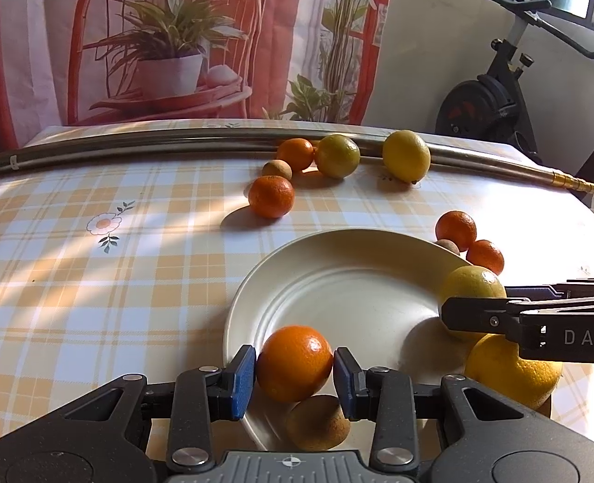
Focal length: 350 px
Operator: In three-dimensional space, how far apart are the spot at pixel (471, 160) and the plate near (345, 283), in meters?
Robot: approx. 0.330 meters
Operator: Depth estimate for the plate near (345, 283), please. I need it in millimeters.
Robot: approx. 231 millimeters
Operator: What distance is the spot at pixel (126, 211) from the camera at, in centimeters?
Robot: approx. 27.7 centimeters
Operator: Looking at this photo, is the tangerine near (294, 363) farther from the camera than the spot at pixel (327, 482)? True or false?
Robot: true
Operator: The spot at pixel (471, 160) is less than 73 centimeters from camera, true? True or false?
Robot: true
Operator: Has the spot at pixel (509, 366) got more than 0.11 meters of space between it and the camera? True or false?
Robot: true
